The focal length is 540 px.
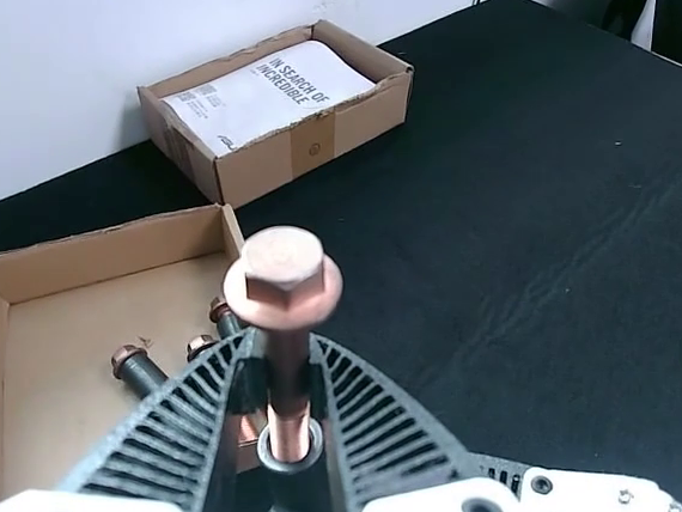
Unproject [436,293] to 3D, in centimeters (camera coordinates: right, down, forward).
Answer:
(6.2, 2.4, 35.3)

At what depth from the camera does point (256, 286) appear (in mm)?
97

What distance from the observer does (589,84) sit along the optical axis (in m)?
0.552

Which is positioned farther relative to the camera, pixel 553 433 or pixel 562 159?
pixel 562 159

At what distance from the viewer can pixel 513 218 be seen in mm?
409

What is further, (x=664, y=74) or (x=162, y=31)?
(x=664, y=74)

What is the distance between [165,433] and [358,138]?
377 millimetres

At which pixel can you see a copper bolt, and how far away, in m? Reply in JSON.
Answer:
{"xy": [282, 285], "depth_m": 0.095}

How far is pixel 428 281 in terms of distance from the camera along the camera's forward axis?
1.178 feet

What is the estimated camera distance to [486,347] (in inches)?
13.03

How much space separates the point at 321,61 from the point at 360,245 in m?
0.191

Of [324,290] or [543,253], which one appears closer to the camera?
[324,290]

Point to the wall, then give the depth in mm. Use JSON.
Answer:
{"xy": [43, 72], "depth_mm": 376}

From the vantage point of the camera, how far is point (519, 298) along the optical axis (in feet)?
1.176

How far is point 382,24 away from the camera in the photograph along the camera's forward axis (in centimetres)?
59.2

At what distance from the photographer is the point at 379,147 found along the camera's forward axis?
0.449 meters

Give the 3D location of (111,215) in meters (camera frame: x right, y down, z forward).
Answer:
(-0.170, -0.030, 0.399)

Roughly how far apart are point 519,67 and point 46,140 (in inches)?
17.55

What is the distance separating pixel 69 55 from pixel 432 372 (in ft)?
1.083
